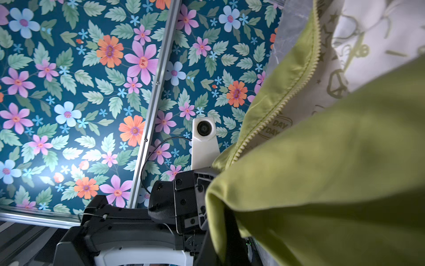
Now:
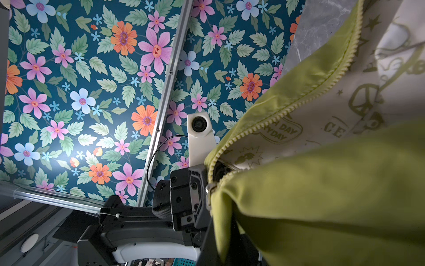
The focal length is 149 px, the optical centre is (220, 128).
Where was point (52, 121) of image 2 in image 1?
[34, 136]
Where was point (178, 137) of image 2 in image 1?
[167, 146]
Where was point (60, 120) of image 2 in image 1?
[44, 134]
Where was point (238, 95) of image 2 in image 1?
[224, 102]
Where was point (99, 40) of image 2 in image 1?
[85, 54]
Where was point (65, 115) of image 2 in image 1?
[49, 129]
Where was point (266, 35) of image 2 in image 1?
[248, 45]
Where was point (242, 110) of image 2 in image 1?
[230, 116]
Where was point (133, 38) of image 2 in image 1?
[120, 51]
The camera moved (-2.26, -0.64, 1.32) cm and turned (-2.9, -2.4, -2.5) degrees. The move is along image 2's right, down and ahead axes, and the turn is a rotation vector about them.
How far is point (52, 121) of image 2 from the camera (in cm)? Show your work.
Same point in image 1: (34, 136)
Lens distortion: small
Corrected for the turn = (34, 136) rotated by (2.9, 2.4, 2.5) degrees = (49, 121)
Parallax in x = 49 - 52 = -3 px, too small to triangulate
Depth ~ 54.7 cm
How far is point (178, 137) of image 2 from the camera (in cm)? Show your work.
Same point in image 1: (167, 146)
Lens distortion: small
Corrected for the turn = (167, 146) rotated by (2.9, 2.4, 2.5) degrees = (174, 136)
Parallax in x = 174 - 178 = -4 px, too small to triangulate
Depth ~ 62.5 cm
